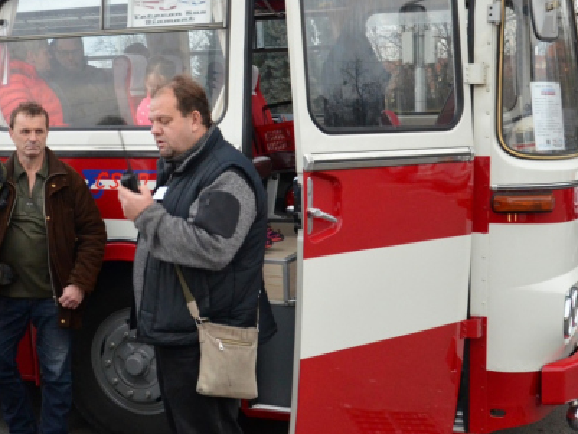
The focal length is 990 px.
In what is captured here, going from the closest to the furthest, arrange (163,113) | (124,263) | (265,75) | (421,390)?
(163,113) → (421,390) → (124,263) → (265,75)

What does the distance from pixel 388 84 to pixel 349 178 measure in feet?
2.13

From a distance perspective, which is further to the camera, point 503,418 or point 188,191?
point 503,418

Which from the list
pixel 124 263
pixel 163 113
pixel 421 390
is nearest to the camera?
pixel 163 113

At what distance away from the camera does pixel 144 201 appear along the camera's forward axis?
11.4ft

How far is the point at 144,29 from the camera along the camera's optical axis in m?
5.02

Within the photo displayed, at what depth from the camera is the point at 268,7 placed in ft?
19.7

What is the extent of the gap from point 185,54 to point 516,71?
1600 millimetres

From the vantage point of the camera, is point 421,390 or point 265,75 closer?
point 421,390

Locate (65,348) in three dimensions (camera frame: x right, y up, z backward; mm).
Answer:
(-1102, -649, -4806)

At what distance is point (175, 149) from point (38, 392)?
3294mm

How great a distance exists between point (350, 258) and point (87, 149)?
6.08 ft

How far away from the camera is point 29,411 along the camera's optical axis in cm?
505

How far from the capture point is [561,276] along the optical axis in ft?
15.3

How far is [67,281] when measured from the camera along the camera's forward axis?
15.4 ft

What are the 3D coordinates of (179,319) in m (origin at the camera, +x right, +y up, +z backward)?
(-0.39, -0.37, -3.54)

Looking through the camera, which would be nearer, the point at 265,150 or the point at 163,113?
the point at 163,113

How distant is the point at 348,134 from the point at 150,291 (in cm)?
104

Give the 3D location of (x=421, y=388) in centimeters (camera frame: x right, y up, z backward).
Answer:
(56, -73, -430)

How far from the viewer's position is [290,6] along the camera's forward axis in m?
3.79

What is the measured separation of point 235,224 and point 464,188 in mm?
1371

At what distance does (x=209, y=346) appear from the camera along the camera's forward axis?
3509 millimetres

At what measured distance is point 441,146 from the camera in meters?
4.35
